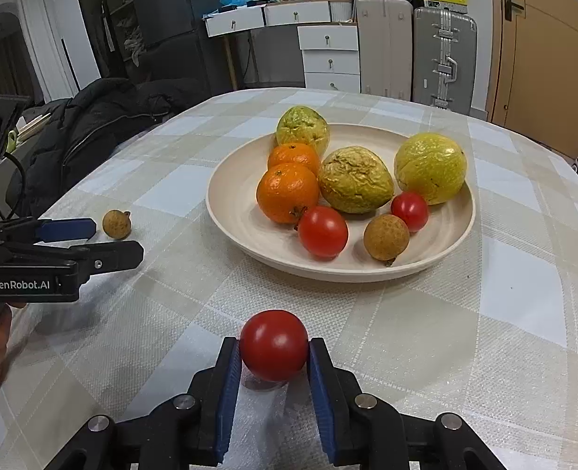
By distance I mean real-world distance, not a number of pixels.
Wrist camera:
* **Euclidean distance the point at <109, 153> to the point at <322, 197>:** 683 millimeters
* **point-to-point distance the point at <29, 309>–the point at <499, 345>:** 356 millimeters
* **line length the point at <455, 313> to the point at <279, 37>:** 2976 millimeters
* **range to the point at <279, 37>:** 2340 millimeters
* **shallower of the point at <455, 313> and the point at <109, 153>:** the point at <455, 313>
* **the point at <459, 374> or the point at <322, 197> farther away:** the point at <322, 197>
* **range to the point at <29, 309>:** 171 millimeters
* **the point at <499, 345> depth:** 122 millimeters
